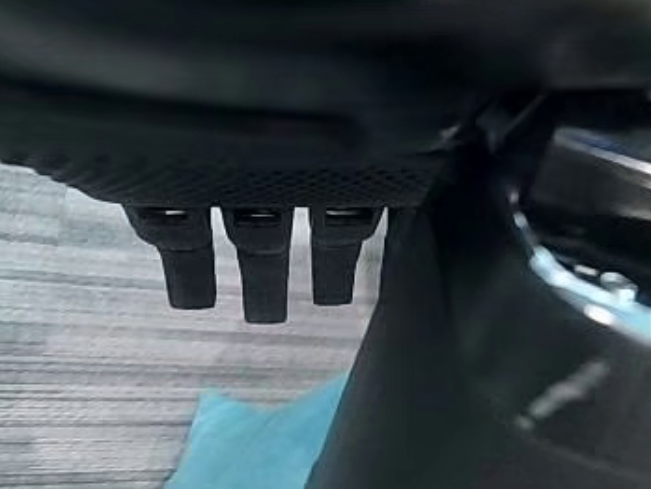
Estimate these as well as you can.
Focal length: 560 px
Depth estimate for the spot at pixel (178, 159), please.
Answer:
69 mm.
How far apart are the spot at pixel (45, 385) and the spot at pixel (25, 254) in real space, point to point?
Answer:
139 mm.
i need the depth for the spot at pixel (25, 254)
Answer:
593 mm.
closer to camera: the spot at pixel (551, 473) or the spot at pixel (45, 385)?
Answer:
The spot at pixel (551, 473).
So how far away from us is the spot at pixel (321, 131) in this picture?
Answer:
64 mm.
distance camera the spot at pixel (357, 368)
Answer:
95 mm.
